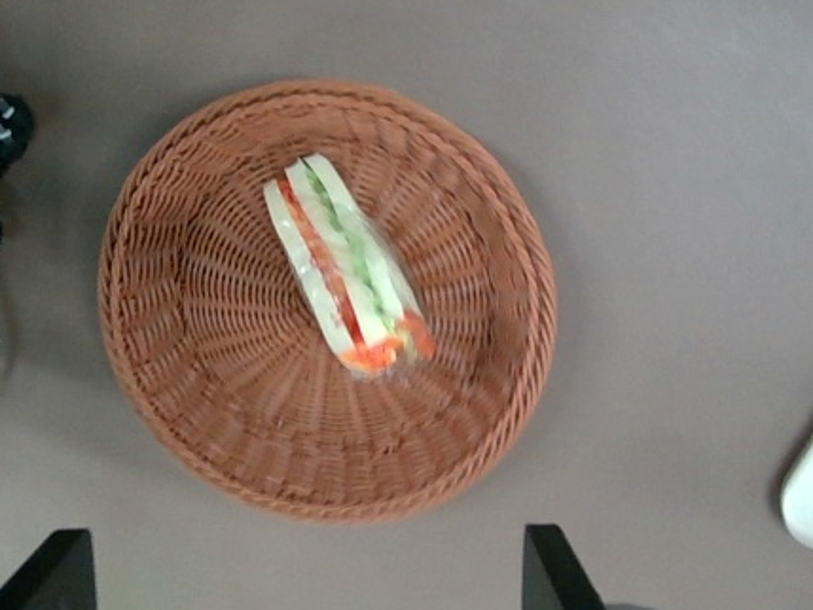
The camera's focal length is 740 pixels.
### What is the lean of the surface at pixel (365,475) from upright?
Around 39°

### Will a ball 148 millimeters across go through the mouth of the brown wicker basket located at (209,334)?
Yes

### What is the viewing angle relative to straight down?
Around 18°

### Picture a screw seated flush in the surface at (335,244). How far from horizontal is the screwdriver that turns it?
Around 36°

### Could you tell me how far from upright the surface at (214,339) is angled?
Around 86°

